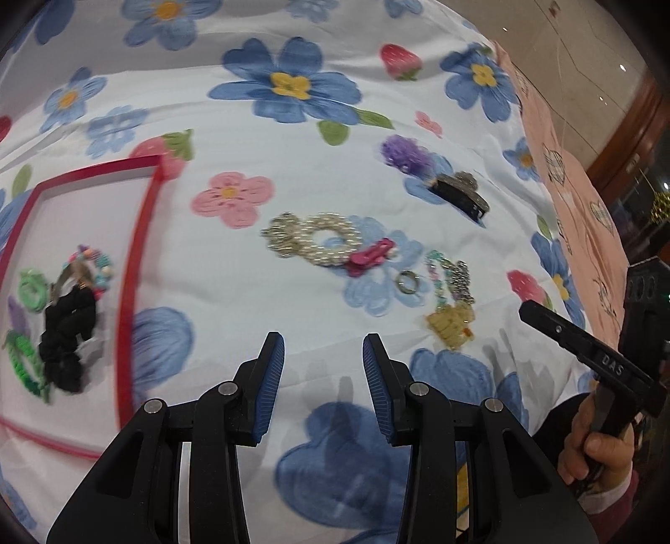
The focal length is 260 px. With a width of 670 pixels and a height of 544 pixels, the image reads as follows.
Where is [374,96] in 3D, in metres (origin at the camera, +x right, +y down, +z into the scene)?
(0.110, -0.381, 0.445)

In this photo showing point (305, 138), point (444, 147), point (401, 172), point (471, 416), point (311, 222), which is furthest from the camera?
point (444, 147)

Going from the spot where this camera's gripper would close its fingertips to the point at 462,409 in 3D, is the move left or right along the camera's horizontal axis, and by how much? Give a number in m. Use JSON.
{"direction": "right", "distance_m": 0.047}

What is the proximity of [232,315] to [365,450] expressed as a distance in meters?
0.14

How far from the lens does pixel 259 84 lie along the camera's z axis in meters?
0.36

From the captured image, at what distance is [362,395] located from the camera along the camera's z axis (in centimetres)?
15.6

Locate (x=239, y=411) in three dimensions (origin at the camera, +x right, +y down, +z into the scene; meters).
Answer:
(-0.026, 0.043, 0.070)

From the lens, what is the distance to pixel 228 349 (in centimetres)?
16.9

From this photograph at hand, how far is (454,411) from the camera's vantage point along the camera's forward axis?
7.0 centimetres

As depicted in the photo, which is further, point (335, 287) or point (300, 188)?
point (300, 188)

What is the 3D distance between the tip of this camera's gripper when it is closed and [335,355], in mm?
53

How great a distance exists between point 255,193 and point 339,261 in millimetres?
114

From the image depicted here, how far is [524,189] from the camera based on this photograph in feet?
1.49

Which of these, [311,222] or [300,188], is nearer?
[311,222]

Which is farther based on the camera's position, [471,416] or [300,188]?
[300,188]

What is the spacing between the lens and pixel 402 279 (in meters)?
0.24

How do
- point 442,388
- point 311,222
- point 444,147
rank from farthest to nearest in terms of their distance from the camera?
point 444,147 > point 311,222 > point 442,388

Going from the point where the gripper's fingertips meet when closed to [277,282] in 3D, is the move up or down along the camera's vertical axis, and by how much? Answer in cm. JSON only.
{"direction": "up", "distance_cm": 2.9}

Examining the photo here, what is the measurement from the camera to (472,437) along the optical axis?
0.203 feet

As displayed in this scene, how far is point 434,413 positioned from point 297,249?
7.20 inches

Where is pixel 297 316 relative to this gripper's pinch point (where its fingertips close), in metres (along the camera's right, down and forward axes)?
(-0.020, -0.004, 0.067)

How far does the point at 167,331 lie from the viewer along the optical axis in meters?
0.16

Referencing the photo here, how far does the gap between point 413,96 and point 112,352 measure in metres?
0.70

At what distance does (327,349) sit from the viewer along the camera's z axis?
181 mm

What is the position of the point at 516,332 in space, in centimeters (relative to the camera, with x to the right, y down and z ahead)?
(22.8, 6.6, 23.6)

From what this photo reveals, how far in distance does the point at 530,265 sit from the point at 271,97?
1.693 feet

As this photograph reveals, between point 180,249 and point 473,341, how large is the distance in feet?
0.94
